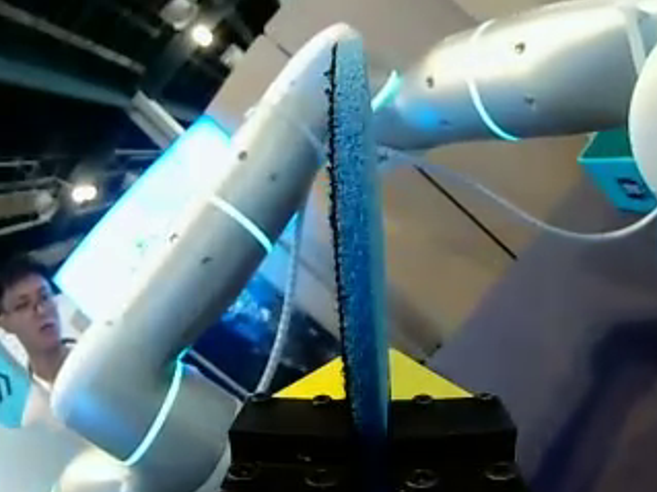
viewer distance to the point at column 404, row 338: 2.25 meters
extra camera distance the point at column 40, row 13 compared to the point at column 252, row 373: 1.42 meters
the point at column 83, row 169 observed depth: 6.02 meters
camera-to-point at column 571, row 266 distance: 0.75 meters
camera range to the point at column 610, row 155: 0.70 meters
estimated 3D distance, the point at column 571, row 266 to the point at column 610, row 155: 0.23 meters
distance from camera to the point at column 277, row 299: 2.30 meters
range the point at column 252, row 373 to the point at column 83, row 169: 5.52 meters
